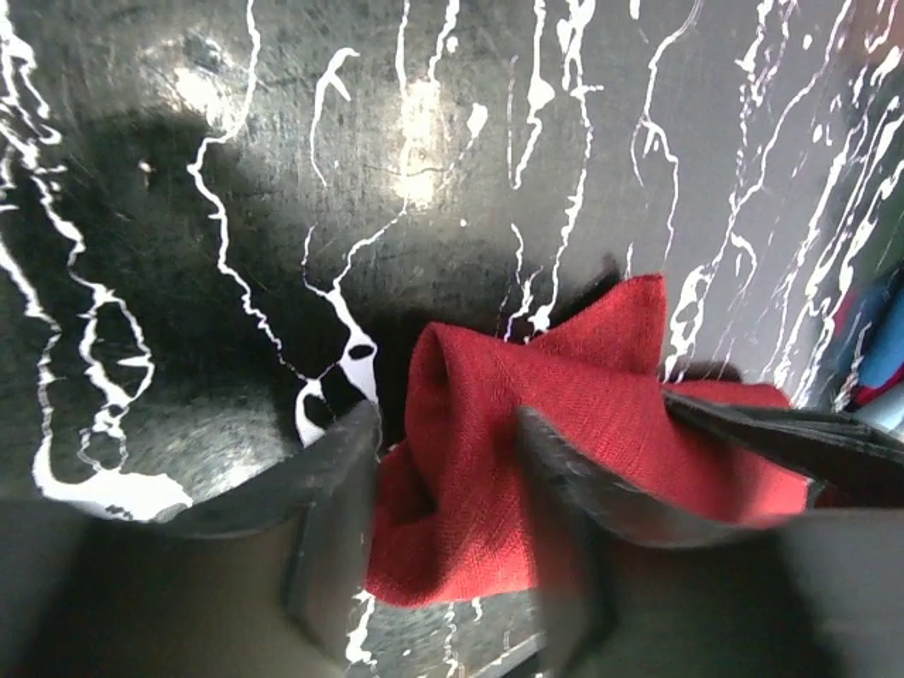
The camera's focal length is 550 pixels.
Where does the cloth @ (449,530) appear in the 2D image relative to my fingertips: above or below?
below
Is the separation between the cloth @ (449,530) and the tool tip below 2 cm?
no
